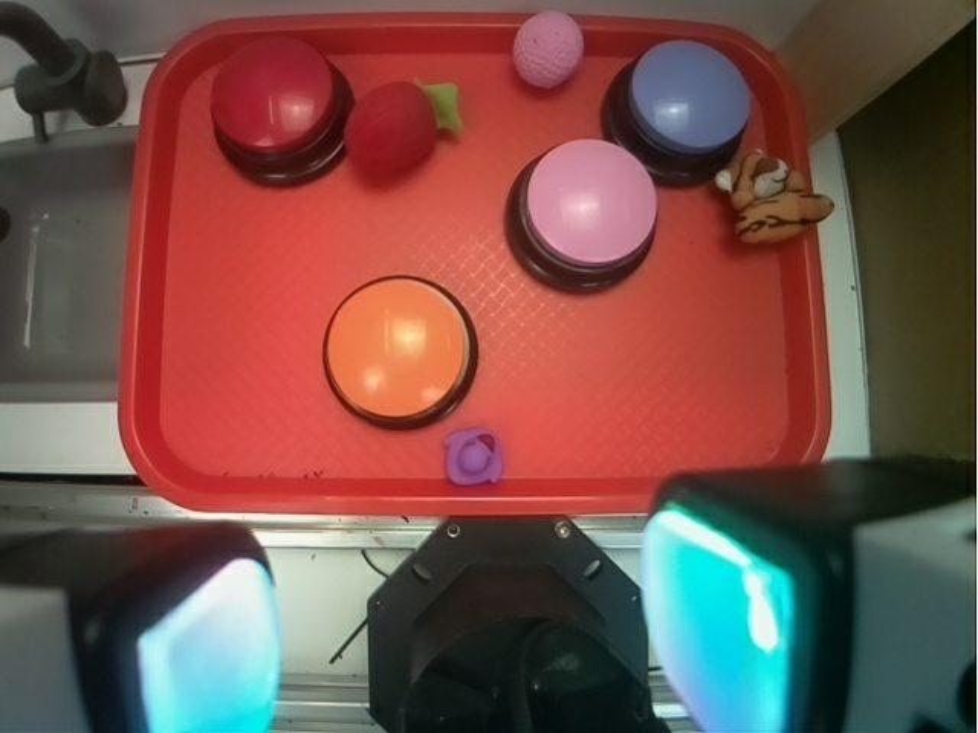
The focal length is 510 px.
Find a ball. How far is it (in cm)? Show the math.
Location: (547, 51)
Opposite edges: (514, 49), (582, 49)
Span in pixels = 582 − 514 = 68 px
Real span ≈ 4.0 cm
Depth = focal length × real span ÷ span in pixels = 510 × 4.0 ÷ 68 = 30.0 cm
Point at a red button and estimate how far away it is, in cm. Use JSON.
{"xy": [274, 103], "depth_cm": 27.5}
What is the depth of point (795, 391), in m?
0.292
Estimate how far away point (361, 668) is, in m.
0.280
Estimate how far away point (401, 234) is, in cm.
30.0
